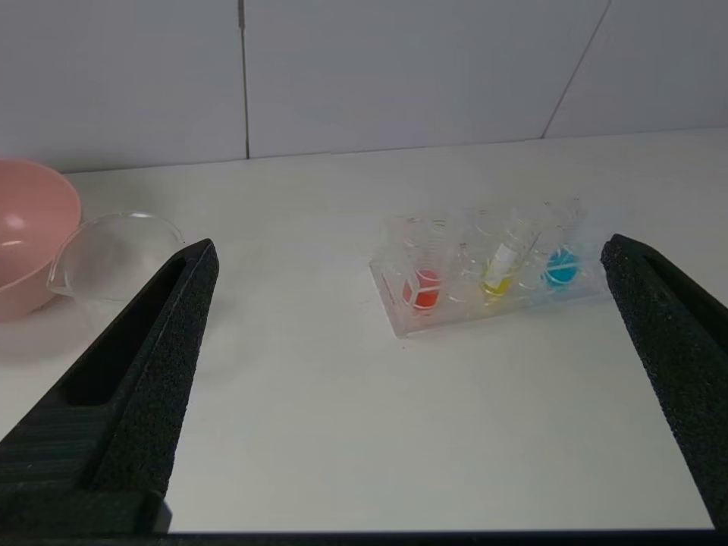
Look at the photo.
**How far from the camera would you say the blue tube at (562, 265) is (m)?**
0.489 m

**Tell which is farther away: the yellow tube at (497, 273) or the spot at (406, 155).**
the spot at (406, 155)

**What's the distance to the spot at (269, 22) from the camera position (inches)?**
17.5 in

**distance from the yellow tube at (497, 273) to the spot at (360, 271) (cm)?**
13.3 cm

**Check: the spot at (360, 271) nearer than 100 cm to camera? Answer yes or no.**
yes

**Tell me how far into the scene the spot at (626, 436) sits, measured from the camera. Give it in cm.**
41.6 cm

